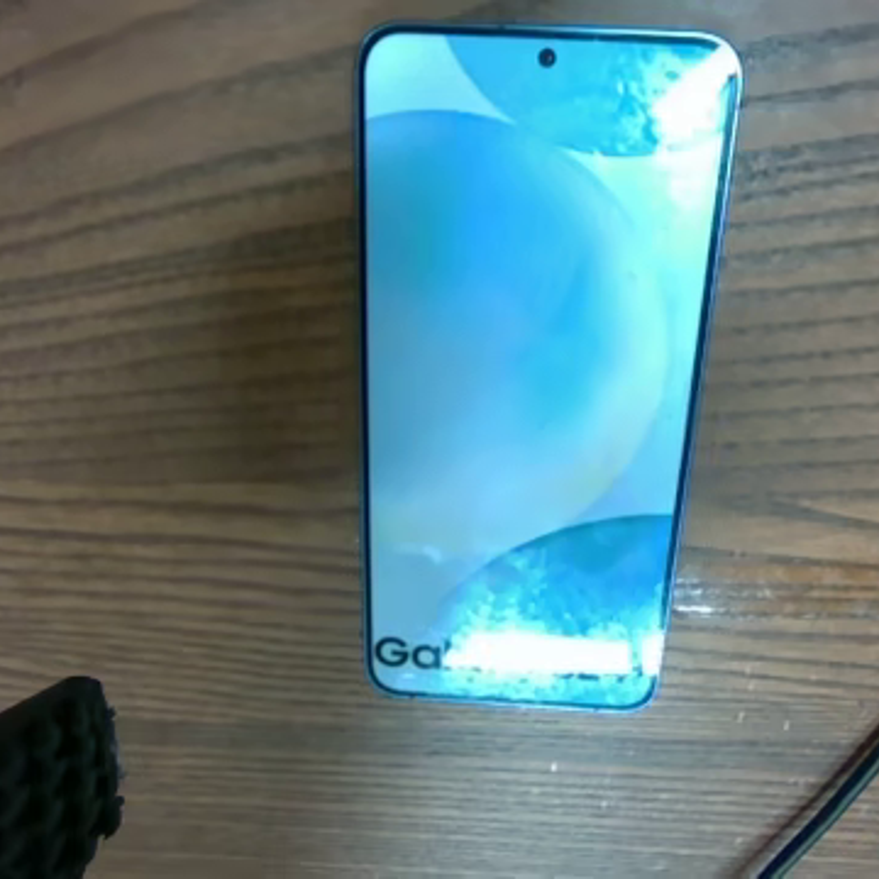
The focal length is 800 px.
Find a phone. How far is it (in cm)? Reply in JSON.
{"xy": [545, 367], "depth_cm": 17.4}
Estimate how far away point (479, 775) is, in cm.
22.6
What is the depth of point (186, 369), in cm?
18.7
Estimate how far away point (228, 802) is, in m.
0.233
